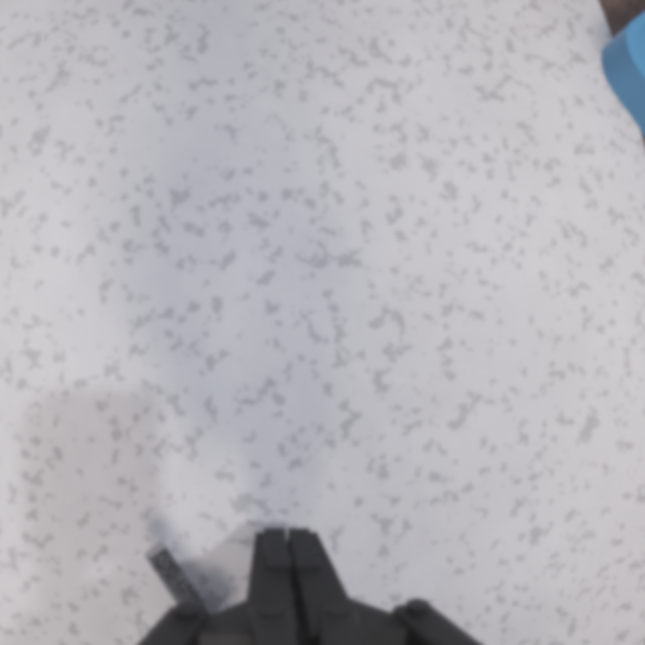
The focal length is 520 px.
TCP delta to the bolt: left 3.1cm, down 1.0cm, forward 0.9cm
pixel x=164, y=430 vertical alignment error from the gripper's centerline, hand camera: up 3.4cm
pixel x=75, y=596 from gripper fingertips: 7.6cm
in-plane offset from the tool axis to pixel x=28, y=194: left 8.3cm, up 11.0cm
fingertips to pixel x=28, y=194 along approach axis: 2.3cm
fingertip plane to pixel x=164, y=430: 2.2cm
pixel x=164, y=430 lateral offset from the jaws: left 3.6cm
